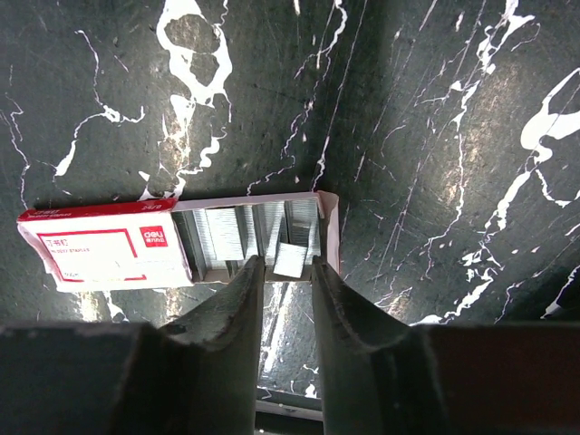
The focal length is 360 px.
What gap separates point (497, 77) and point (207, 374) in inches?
4.96

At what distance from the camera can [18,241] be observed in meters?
0.17

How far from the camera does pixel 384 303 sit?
0.17 meters

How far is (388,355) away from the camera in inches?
1.67

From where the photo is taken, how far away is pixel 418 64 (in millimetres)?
117

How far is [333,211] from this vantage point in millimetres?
142

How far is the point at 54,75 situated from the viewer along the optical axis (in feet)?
0.41

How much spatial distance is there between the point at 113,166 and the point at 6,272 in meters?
0.09

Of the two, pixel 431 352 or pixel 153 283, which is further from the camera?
pixel 153 283

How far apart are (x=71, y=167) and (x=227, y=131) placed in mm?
68

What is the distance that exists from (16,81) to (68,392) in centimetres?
14.2

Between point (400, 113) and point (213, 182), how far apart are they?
0.08m

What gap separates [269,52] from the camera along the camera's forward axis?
0.12 meters

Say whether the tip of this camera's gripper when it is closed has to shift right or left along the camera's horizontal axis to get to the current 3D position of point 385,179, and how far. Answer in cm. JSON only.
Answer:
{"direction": "right", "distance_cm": 3.8}

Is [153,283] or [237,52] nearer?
[237,52]

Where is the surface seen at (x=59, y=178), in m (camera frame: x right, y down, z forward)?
(-0.098, -0.018, 0.146)

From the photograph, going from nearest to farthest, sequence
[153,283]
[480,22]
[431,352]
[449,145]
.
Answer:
[431,352], [480,22], [449,145], [153,283]

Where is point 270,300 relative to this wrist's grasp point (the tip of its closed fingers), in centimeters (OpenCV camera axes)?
(-1.0, 2.0, 2.6)

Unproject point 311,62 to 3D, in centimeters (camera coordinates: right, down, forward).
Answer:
(0.6, -5.3, 11.9)

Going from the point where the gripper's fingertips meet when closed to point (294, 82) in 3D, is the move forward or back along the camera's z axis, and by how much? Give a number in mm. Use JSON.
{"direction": "back", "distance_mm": 27}

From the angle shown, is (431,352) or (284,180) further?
(284,180)

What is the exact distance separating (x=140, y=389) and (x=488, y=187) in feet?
0.46

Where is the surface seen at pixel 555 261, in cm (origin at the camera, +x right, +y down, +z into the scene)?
(11.5, 1.8, 15.4)

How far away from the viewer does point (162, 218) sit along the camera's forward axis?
0.14 metres

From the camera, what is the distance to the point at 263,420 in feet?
0.77

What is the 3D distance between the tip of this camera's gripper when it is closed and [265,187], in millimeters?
35

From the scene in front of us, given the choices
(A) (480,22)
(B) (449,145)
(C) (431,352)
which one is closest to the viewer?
(C) (431,352)
